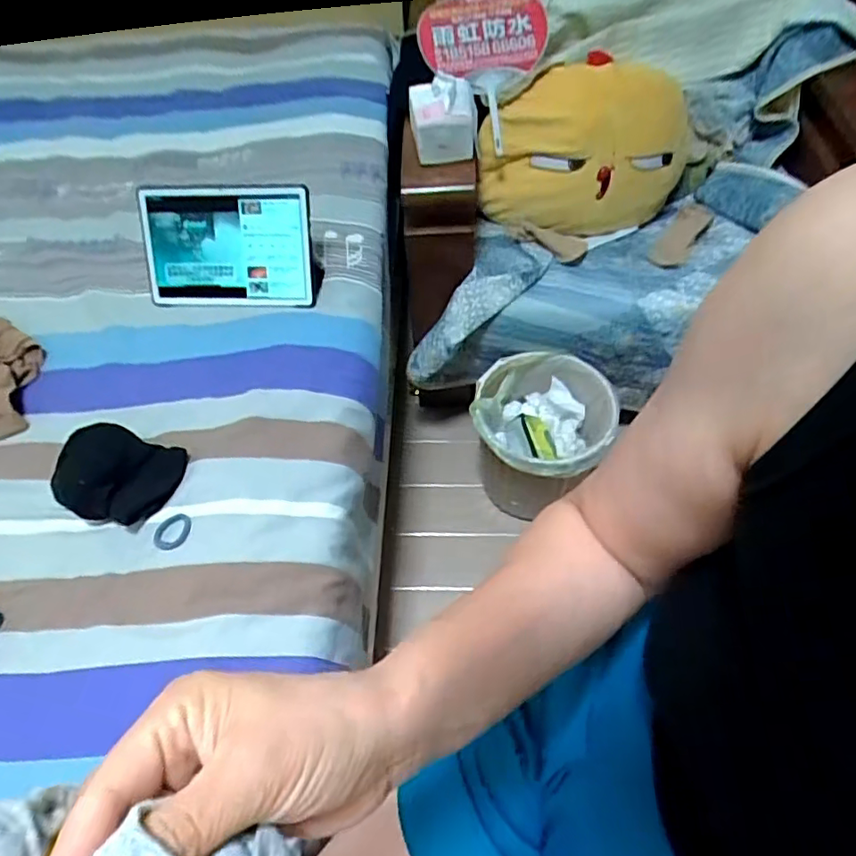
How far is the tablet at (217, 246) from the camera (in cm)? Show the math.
Opposite edges: (144, 247), (312, 247)
True size ≈ 23.3 cm
Apparent size = 312 − 144 = 168 px
Focal length ≈ 580 px
Depth = focal length × true size ÷ apparent size = 580 × 23.3 ÷ 168 = 80.4 cm
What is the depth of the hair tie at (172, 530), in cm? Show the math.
Opposite edges: (154, 532), (190, 532)
True size ≈ 3.8 cm
Apparent size = 190 − 154 = 36 px
Depth = focal length × true size ÷ apparent size = 580 × 3.8 ÷ 36 = 61.2 cm
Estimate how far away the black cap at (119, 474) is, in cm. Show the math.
Opposite edges: (59, 454), (172, 495)
True size ≈ 13.7 cm
Apparent size = √((172 − 59)² + (495 − 454)²) = 120 px
Depth = focal length × true size ÷ apparent size = 580 × 13.7 ÷ 120 = 66.2 cm
